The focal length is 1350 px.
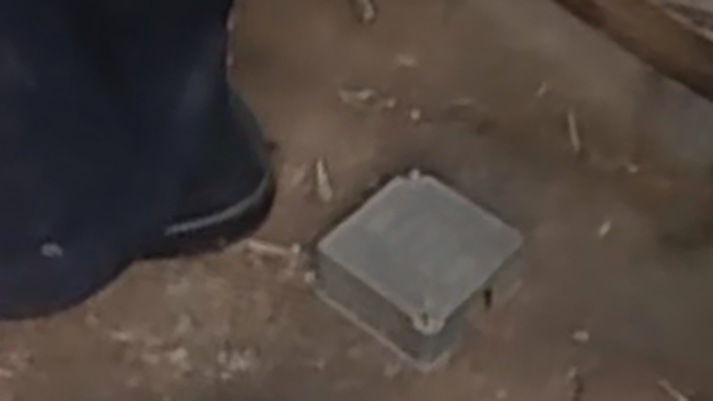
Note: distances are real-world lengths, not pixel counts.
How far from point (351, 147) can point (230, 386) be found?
161 mm

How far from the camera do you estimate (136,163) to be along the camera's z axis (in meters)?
0.529

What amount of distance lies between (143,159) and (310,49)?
254mm

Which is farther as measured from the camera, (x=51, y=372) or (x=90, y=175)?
(x=51, y=372)

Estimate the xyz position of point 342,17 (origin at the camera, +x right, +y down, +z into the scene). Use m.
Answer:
(-0.008, -0.108, 0.794)

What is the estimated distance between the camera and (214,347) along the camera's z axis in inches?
25.08

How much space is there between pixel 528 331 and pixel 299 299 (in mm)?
111

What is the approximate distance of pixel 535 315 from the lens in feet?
2.145

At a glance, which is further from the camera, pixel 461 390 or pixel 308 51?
pixel 308 51

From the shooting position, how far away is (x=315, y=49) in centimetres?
77.2

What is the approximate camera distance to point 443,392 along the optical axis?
624mm

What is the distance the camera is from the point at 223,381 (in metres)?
0.624

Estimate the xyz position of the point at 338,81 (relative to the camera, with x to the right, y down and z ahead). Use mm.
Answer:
(-10, -67, 758)

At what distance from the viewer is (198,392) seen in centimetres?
62.0

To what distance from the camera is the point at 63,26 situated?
46.9 cm

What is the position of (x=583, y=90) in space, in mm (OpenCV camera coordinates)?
(127, -62, 762)

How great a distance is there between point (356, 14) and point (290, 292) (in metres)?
0.207

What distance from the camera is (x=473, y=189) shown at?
70.8 cm

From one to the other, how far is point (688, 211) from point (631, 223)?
3.3cm

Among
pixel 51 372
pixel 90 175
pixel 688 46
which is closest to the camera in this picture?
pixel 90 175

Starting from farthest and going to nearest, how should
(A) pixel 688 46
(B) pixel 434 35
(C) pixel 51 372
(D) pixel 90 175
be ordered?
1. (B) pixel 434 35
2. (A) pixel 688 46
3. (C) pixel 51 372
4. (D) pixel 90 175

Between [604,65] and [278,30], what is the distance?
0.614 feet

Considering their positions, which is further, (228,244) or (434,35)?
(434,35)
